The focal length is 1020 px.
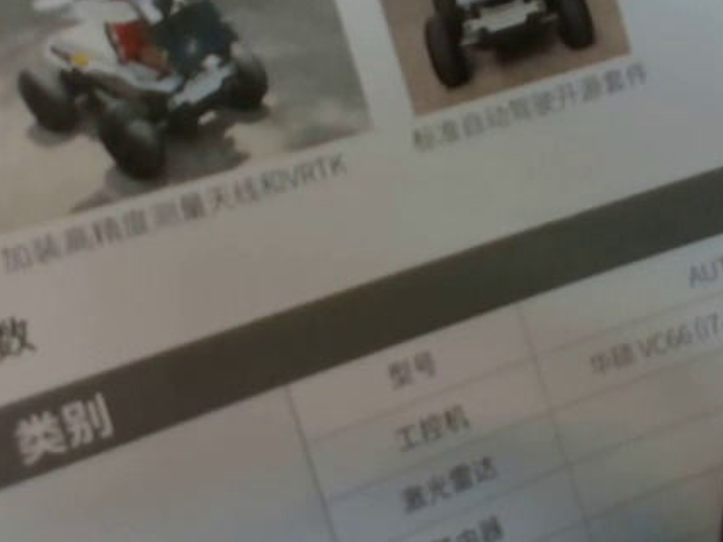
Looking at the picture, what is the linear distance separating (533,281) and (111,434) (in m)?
0.05

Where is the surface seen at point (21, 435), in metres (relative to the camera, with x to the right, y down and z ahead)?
(-0.035, 0.017, 0.108)

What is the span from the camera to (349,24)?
117 mm

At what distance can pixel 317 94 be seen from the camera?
116mm

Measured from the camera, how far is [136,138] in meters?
0.11

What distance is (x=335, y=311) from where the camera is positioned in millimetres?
114

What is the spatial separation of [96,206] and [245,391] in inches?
1.00

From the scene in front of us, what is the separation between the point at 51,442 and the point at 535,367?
5.3 cm

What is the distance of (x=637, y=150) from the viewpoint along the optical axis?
0.12 meters

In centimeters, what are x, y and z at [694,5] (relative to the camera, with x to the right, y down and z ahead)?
(4.1, -3.2, 12.4)

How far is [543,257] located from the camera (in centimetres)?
11.8

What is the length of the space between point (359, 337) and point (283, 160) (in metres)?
0.02

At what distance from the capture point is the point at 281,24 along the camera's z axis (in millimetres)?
116

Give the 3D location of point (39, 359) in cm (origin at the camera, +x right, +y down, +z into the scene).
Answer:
(-3.3, 0.9, 10.8)

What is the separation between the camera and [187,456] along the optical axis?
0.362ft

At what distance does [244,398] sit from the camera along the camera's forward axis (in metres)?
0.11

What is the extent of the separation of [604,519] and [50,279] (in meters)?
0.07

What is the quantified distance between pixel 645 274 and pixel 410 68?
0.120 ft
